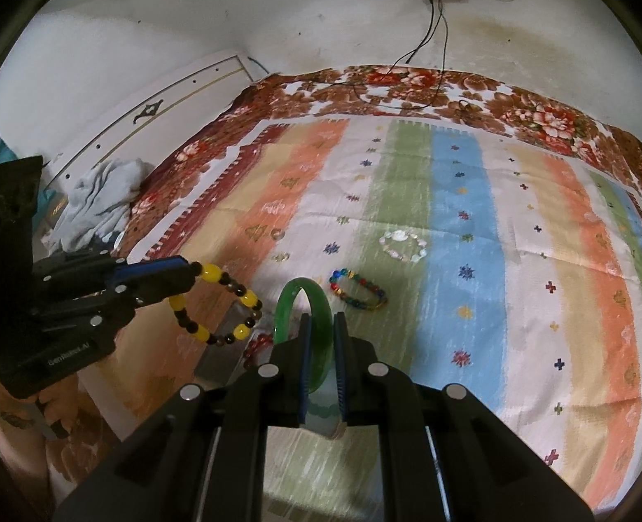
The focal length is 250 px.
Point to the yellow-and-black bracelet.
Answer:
(218,303)

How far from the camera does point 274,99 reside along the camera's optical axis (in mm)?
832

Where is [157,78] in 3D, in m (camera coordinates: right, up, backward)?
(-0.646, 0.714, -0.638)

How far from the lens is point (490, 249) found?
30.8cm

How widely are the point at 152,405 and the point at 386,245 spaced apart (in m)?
0.40

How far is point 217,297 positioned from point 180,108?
0.89 meters

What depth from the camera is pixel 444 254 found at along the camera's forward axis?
12.65 inches

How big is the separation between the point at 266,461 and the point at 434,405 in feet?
0.76

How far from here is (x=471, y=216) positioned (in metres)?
0.35

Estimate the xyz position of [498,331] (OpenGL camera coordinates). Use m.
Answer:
(0.212, -0.085, -0.238)

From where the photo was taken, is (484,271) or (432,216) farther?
(432,216)

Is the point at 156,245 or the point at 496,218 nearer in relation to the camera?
the point at 496,218

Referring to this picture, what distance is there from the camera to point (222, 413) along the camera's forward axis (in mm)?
64

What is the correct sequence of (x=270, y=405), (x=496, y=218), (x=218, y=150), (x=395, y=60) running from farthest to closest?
(x=395, y=60), (x=218, y=150), (x=496, y=218), (x=270, y=405)

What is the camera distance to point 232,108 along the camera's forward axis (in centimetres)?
89.4

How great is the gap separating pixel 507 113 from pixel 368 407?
3.099 ft

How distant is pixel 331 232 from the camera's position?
0.38m

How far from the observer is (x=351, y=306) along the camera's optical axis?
30.3cm
